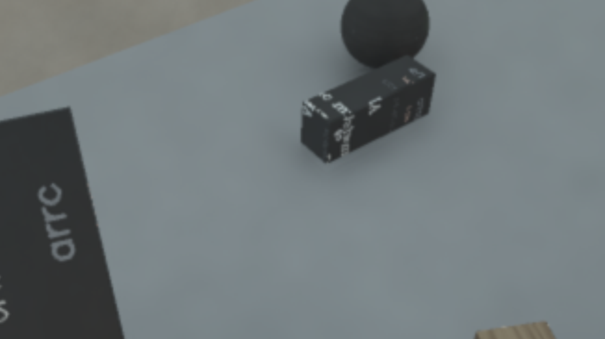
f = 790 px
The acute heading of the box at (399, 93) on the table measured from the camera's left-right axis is 38°.
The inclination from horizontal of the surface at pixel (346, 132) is 90°.
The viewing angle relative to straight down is 48°.
